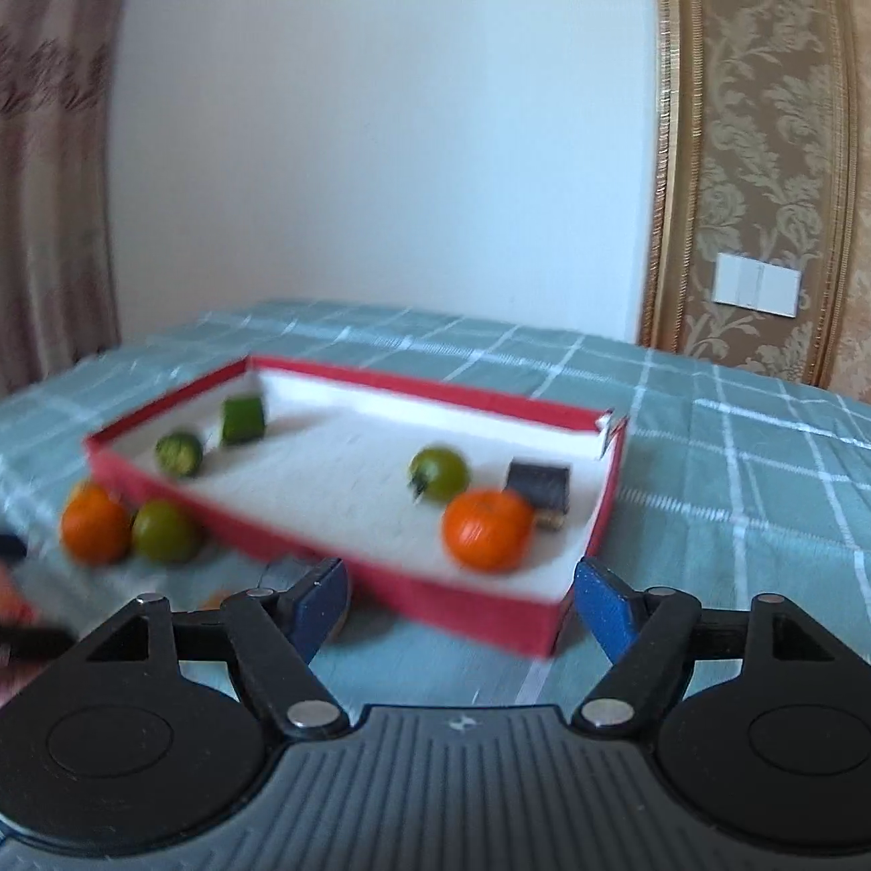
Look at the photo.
Find the true width of the small orange at (486, 527). Use millimeters. -> 41 mm
How much is the width of the green tomato at (438, 473)? Use millimeters. -> 33 mm
Depth of the small orange at (486, 527) from the viewer? Use millimeters. -> 219 mm
Say the depth of the green tomato at (438, 473). Use millimeters. -> 270 mm
